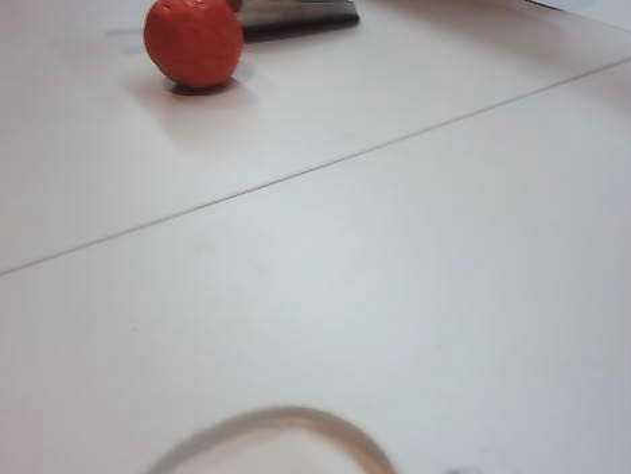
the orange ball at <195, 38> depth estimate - 46 centimeters
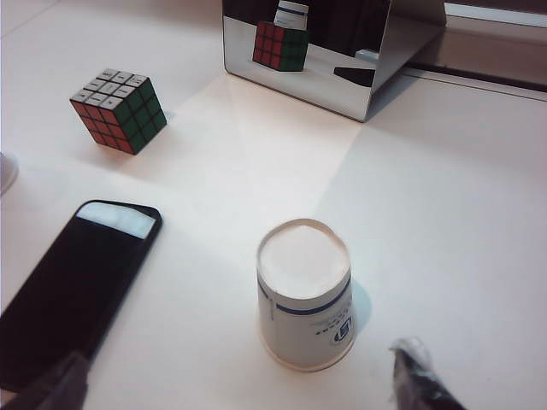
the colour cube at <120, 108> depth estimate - 37 centimeters
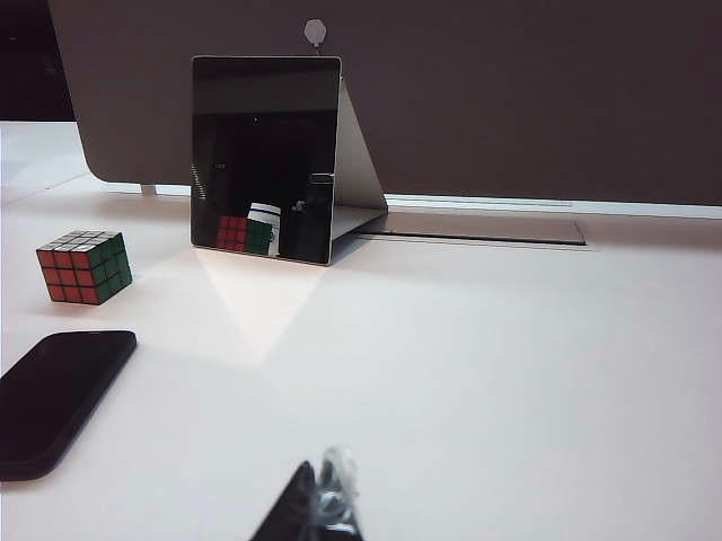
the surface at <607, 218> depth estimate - 74 centimeters
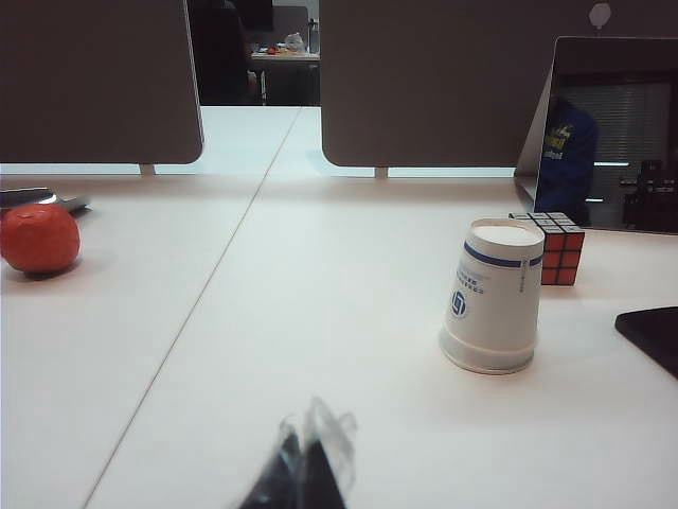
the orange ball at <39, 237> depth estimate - 47 centimeters
